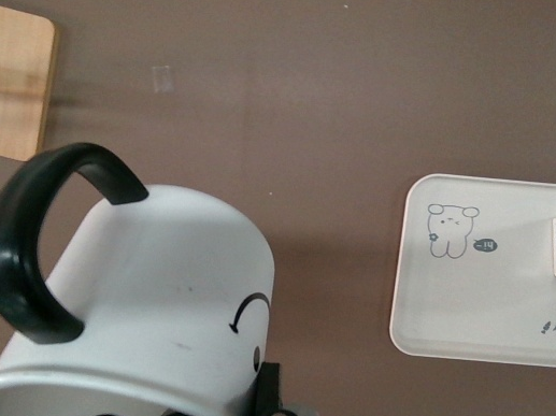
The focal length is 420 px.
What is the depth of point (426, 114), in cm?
46.6
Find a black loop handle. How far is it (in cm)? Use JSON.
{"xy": [14, 287], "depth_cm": 9.8}
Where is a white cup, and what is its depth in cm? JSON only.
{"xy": [162, 276], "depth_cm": 13.4}
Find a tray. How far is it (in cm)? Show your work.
Pixel: (479, 295)
Endpoints: (502, 361), (517, 182)
Size in pixels = sqrt((517 - 502)^2 + (361 - 182)^2) = 180 px
Physical size: about 21.7 cm
Distance = focal length * physical size / size in pixels = 420 * 21.7 / 180 = 50.6 cm
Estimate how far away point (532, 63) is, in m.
0.456
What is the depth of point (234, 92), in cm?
46.7
